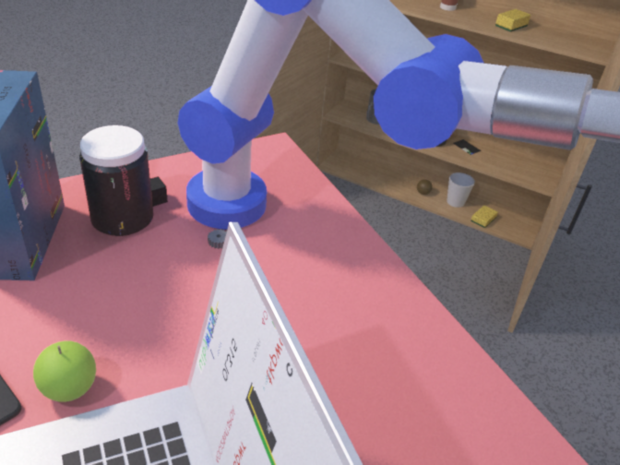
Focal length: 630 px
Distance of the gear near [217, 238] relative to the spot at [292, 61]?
Around 125.2 centimeters

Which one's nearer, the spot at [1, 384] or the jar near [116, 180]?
The spot at [1, 384]

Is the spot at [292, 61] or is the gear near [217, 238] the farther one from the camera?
The spot at [292, 61]

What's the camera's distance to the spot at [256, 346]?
Around 49.1 centimeters

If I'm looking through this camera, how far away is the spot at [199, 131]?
Around 78.8 centimeters

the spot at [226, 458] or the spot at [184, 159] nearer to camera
The spot at [226, 458]

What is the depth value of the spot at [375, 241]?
Around 87.7 centimeters

